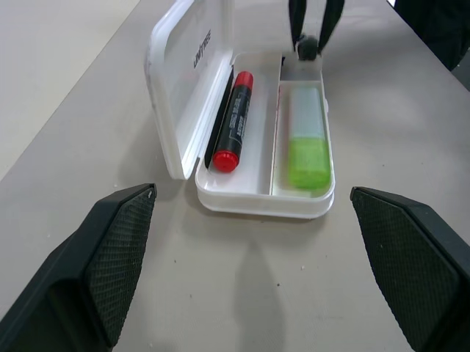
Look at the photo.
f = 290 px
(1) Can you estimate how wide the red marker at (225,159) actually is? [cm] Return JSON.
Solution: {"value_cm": 1.7}
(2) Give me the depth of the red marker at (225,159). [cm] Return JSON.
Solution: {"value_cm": 20.2}
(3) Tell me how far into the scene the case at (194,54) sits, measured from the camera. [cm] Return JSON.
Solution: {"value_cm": 20.2}
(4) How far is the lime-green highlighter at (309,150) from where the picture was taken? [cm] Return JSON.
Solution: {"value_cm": 20.1}
